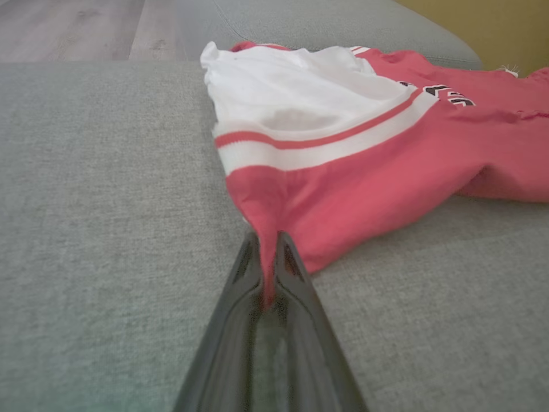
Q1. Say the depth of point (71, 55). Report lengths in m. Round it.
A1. Approximately 1.03 m.

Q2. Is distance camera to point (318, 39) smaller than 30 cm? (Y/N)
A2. N.

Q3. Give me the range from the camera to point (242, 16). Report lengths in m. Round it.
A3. Approximately 0.47 m.

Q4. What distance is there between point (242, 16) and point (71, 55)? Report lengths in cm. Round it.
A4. Approximately 94 cm.

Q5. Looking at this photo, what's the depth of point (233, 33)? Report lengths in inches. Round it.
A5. Approximately 18 in.

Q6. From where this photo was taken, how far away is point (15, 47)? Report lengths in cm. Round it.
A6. Approximately 103 cm.

